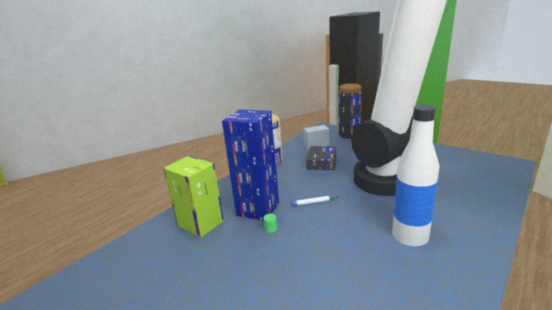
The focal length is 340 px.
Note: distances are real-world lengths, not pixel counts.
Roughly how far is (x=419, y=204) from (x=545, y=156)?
1.92 metres

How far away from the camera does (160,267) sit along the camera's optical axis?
1.854 feet

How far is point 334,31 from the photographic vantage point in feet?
8.07

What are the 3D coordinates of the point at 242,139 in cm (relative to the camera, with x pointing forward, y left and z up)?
(59.8, 5.9, 2.7)

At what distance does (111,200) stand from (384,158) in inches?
85.18

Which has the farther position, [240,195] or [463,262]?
[240,195]

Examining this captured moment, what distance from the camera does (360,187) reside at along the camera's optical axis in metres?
0.73

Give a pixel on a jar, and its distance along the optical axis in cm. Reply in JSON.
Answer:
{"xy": [349, 109], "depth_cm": 95.6}

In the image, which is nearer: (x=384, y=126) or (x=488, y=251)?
(x=488, y=251)

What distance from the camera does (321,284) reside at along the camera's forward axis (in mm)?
505

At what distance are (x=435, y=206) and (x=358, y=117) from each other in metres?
0.38

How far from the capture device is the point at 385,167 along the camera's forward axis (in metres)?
0.71

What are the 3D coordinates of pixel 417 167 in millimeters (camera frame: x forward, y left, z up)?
(508, -212, -19)

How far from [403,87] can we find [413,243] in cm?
27.5

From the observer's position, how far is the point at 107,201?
232.3 cm

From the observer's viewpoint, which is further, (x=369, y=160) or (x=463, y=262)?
(x=369, y=160)

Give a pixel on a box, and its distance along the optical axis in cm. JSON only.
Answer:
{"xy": [321, 158], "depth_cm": 82.8}

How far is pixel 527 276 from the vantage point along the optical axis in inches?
57.84

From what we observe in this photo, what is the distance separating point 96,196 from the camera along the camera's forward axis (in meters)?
2.40

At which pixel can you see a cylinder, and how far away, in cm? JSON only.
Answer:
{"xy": [270, 223], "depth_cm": 61.7}
